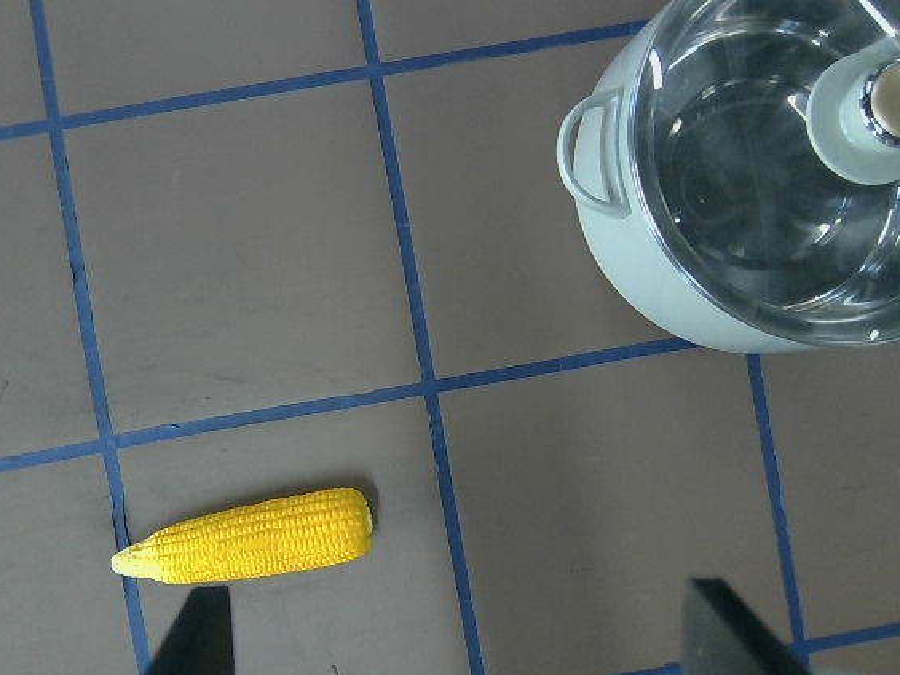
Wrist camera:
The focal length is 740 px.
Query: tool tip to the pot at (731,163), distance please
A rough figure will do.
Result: 17 inches from the fingertips.
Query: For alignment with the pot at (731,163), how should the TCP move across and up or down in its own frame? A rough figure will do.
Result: Shift 8 inches right and 5 inches up.
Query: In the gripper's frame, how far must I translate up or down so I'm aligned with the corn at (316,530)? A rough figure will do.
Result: You'd move 4 inches down.
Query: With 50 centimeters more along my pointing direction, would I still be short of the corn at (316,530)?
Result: no
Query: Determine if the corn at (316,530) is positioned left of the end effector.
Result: yes
